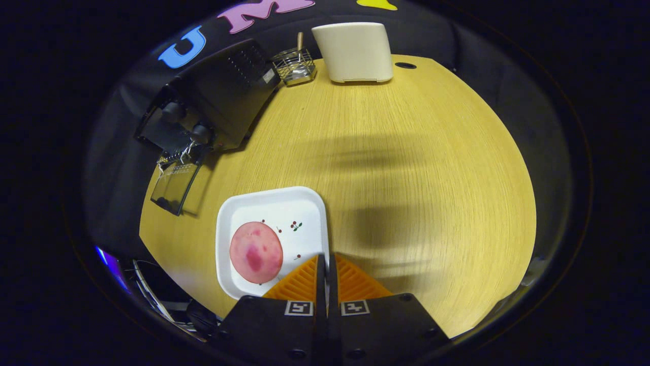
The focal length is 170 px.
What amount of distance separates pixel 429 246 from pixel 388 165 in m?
0.11

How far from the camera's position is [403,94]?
215 millimetres

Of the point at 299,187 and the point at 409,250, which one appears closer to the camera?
the point at 409,250

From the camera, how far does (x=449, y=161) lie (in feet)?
0.50

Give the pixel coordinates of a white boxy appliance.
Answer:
[355, 51]

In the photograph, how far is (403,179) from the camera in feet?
0.53

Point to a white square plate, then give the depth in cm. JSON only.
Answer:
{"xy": [284, 208], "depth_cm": 18.6}

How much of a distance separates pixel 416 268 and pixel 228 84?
368 mm

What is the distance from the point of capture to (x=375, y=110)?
214 millimetres

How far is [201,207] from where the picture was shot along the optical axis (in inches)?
9.57

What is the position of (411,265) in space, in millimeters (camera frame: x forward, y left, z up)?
(125, -83, -90)

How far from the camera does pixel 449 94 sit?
0.632ft

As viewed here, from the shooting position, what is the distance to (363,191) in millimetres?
170

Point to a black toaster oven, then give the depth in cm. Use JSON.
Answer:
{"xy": [223, 96], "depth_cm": 18.3}

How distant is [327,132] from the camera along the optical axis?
219mm

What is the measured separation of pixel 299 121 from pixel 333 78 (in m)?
0.13

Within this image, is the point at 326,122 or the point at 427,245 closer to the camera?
the point at 427,245

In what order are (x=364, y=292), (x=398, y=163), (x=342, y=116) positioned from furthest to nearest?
(x=342, y=116), (x=398, y=163), (x=364, y=292)

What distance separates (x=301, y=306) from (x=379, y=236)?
0.357 feet

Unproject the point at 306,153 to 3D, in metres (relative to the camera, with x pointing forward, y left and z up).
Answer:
(0.215, 0.025, 0.045)

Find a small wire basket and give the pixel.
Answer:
[294,66]
